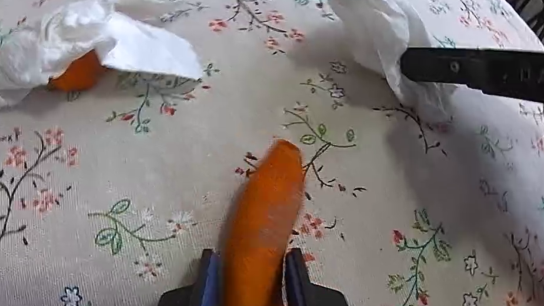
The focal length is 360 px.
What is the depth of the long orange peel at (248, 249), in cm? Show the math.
Actual size ≈ 2.2 cm
Opposite edges: (219, 247), (285, 253)
Size in the image = √((285 - 219)² + (253 - 247)²) = 66 px
Depth = focal length × actual size / size in the image = 360 × 2.2 / 66 = 12.0 cm
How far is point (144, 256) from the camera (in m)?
0.127
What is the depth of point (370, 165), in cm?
15.9
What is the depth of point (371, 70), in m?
0.180
